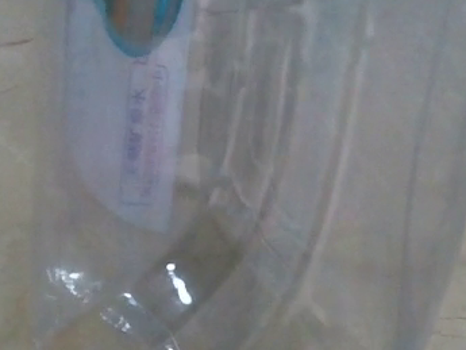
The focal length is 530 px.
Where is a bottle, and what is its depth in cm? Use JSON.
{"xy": [269, 96], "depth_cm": 9.7}
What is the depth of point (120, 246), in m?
0.100
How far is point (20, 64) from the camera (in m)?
0.093
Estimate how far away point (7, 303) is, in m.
0.104
